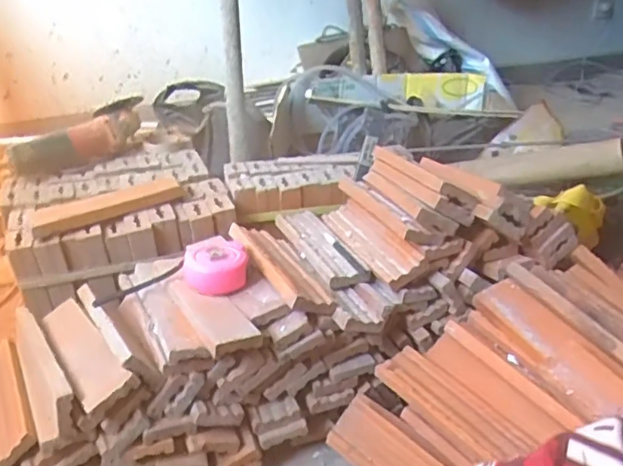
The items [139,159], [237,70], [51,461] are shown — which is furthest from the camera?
[237,70]

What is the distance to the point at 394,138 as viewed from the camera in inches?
52.60

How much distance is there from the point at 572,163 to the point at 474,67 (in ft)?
1.98

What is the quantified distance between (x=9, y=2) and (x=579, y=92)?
190.7cm

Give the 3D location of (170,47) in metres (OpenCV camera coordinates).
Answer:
(-0.428, -0.560, 1.778)

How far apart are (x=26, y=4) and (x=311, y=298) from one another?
4.980 ft

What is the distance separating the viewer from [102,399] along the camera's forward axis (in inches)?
25.46

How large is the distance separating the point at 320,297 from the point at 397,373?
0.443 ft

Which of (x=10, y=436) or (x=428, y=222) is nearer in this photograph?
(x=10, y=436)

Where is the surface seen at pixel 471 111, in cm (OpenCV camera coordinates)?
(39.0, -29.7, 143.3)

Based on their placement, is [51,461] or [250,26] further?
[250,26]

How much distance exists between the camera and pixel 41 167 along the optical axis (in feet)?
3.39

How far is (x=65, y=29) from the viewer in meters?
1.80

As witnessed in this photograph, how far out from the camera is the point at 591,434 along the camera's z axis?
28.3 centimetres

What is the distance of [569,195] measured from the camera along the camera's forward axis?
3.129ft

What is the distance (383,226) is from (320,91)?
2.133 feet

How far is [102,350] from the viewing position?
2.293ft

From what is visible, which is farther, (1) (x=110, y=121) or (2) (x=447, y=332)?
(1) (x=110, y=121)

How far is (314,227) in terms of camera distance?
945 millimetres

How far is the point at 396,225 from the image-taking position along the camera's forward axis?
2.657ft

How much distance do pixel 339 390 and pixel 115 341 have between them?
299 millimetres

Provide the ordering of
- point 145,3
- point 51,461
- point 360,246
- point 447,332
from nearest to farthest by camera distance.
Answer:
point 51,461 < point 447,332 < point 360,246 < point 145,3

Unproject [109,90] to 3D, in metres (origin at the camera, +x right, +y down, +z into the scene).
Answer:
(-0.622, -0.438, 1.811)
